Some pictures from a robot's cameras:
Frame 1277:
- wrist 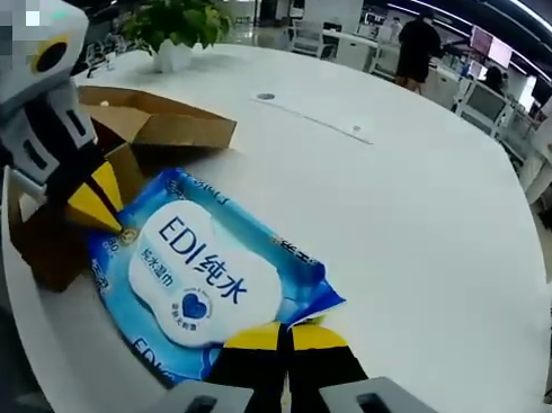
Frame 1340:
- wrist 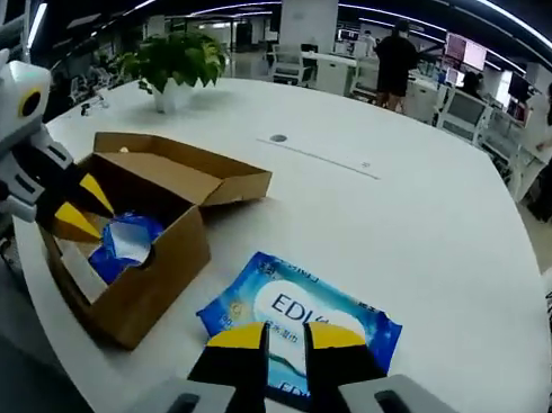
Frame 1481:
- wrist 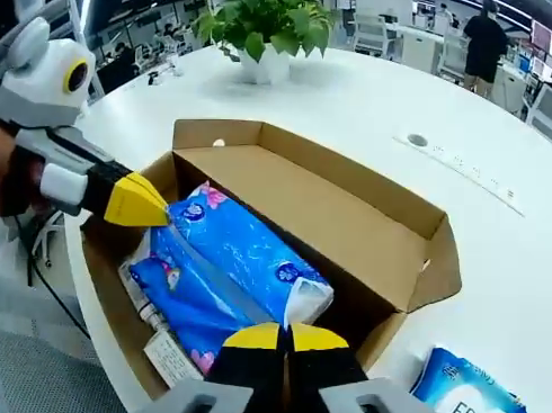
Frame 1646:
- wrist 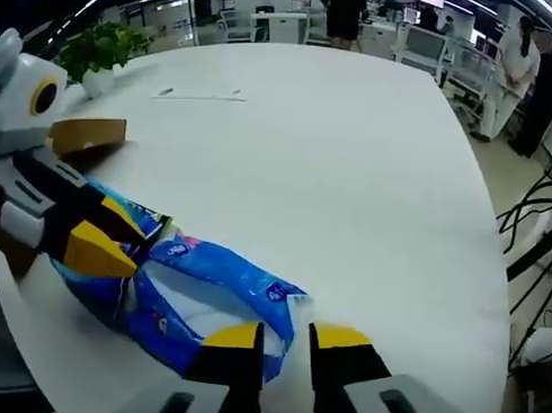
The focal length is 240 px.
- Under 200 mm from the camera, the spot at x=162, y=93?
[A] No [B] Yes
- A
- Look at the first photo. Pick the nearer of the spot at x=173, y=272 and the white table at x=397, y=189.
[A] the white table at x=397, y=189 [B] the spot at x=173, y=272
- B
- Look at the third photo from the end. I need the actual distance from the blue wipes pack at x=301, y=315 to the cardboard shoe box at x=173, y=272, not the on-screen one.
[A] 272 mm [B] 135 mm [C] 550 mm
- B
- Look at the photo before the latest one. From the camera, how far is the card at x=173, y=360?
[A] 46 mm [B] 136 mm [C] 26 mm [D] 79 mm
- B
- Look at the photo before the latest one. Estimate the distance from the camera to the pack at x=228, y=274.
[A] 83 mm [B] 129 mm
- B
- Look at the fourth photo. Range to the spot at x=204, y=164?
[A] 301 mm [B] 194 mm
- A
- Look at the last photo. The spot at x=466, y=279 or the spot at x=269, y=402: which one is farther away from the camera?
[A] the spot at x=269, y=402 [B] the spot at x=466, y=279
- B
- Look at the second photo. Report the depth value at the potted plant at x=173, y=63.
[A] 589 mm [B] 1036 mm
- A
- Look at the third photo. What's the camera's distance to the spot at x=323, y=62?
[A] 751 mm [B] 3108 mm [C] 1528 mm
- A
